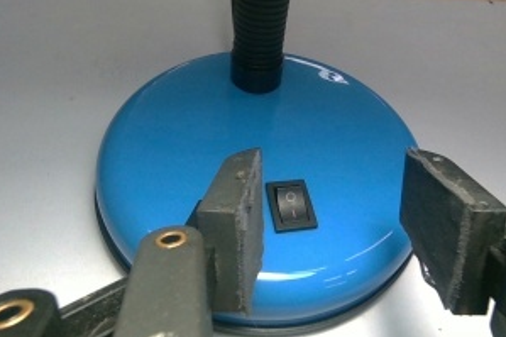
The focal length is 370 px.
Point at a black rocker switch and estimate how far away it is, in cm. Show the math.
Position in the image: (286, 193)
Endpoints: (272, 209), (310, 201)
Size in pixels = √((310 - 272)² + (209 - 201)²) = 39 px
Physical size ≈ 1.4 cm
Depth = focal length · physical size / size in pixels = 370 · 1.4 / 39 = 13.3 cm
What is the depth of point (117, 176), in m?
0.132
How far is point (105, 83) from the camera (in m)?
0.194
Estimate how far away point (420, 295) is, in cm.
14.3
